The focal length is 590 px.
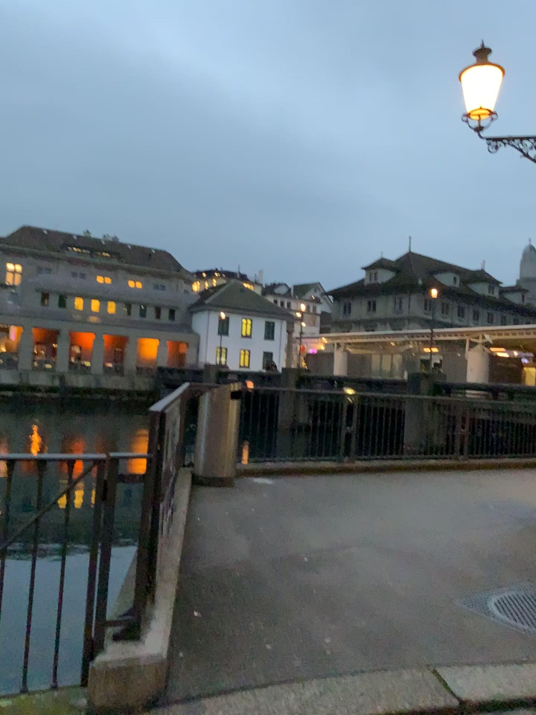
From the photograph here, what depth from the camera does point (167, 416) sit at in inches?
106

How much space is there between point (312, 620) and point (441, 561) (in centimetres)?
146

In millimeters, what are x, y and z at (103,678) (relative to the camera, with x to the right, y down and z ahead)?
(-669, 1345, 2422)

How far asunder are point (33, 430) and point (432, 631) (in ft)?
7.74

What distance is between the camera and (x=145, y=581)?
277 cm

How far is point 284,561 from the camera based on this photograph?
4.09 m

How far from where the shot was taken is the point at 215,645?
9.57ft

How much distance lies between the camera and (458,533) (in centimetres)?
491

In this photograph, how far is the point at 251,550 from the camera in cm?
428

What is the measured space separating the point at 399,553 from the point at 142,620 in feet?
7.66

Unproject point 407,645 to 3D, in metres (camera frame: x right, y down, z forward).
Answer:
(0.72, 1.52, 3.05)

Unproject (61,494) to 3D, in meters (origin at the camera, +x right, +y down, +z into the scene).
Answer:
(-0.85, 0.60, 2.46)

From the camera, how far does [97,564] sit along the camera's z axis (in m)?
2.51

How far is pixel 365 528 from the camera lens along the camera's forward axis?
497 centimetres

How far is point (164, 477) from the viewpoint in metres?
2.76
